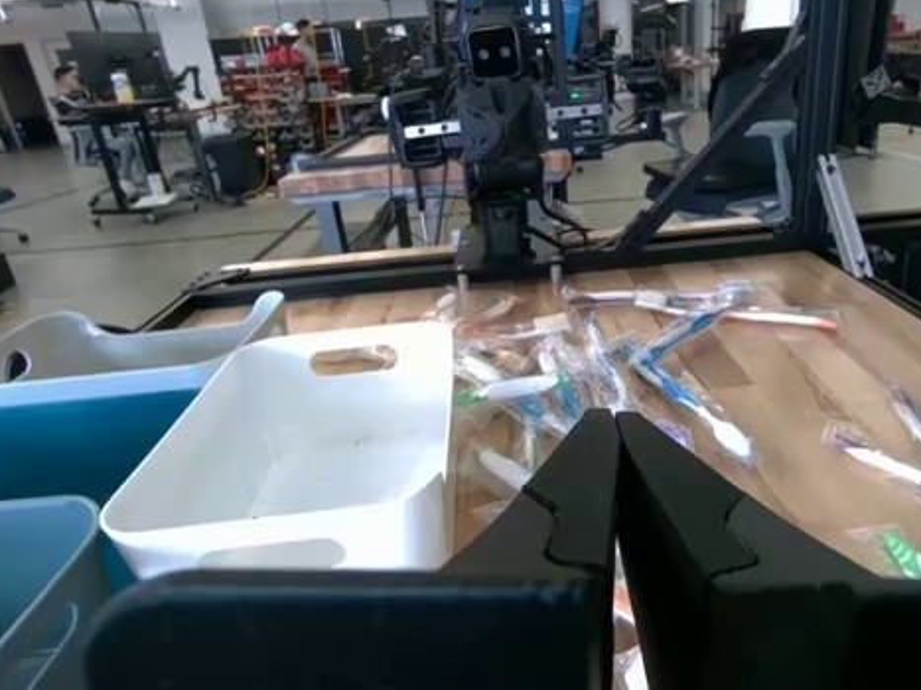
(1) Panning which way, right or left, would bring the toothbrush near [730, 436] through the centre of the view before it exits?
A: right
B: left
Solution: A
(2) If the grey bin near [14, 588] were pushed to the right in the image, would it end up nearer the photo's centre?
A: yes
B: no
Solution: A
